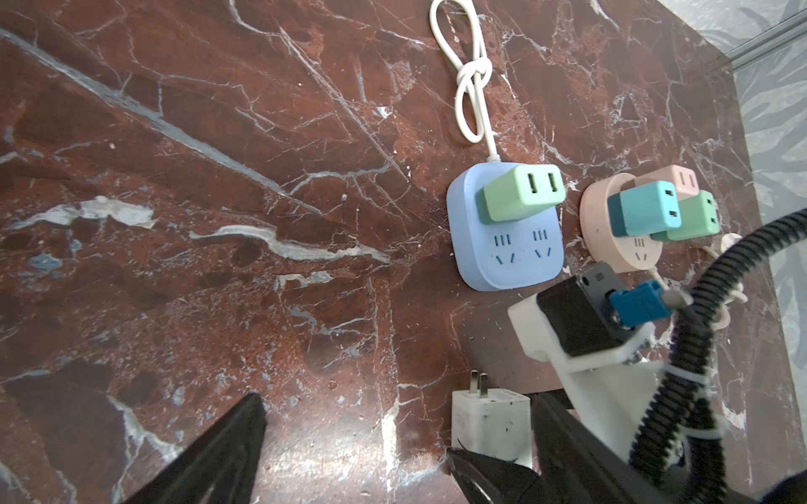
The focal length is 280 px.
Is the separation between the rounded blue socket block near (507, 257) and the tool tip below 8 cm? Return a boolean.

False

